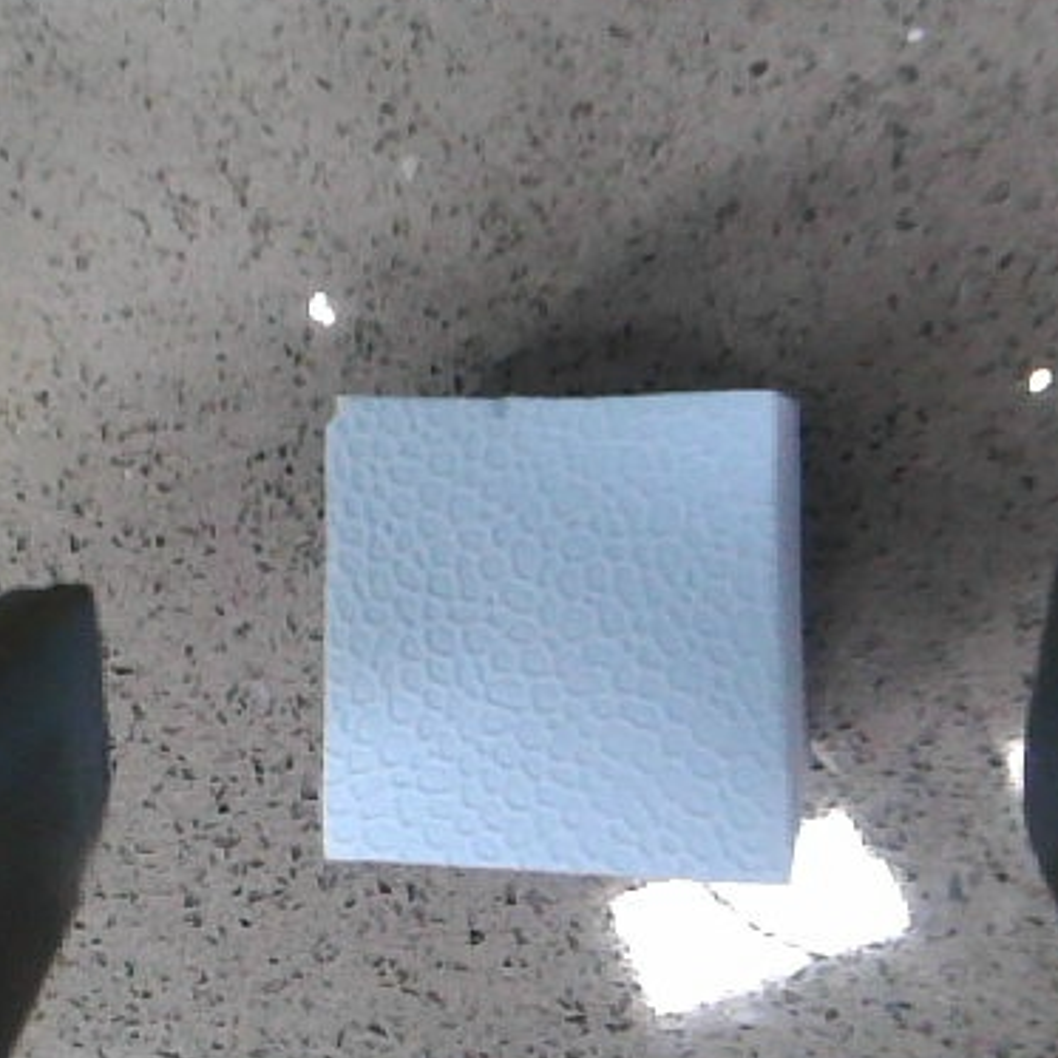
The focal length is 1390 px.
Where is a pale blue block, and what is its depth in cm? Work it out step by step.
Position in the image: (565, 682)
Edge pixels: (563, 401), (563, 869)
Apparent size = 869 − 401 = 468 px
Physical size ≈ 5.8 cm
Distance from the camera = focal length × physical size / apparent size = 1390 × 5.8 / 468 = 17.2 cm
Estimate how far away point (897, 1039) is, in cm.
21.9
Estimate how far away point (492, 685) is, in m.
0.176
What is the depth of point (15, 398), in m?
0.258
